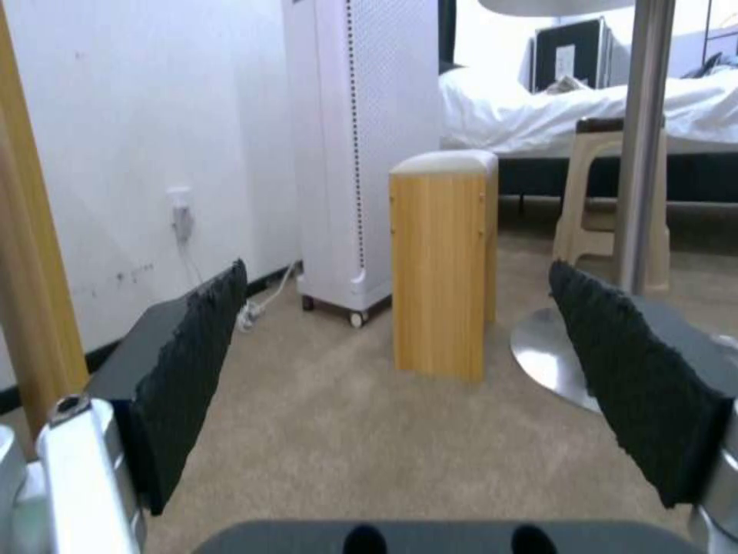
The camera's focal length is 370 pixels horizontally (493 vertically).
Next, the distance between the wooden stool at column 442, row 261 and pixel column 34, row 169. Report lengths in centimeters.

74

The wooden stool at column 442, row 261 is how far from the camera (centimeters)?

90

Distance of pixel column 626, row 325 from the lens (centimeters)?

9

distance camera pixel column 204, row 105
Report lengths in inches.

52

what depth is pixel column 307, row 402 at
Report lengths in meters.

0.91

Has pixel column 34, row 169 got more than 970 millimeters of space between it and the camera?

no

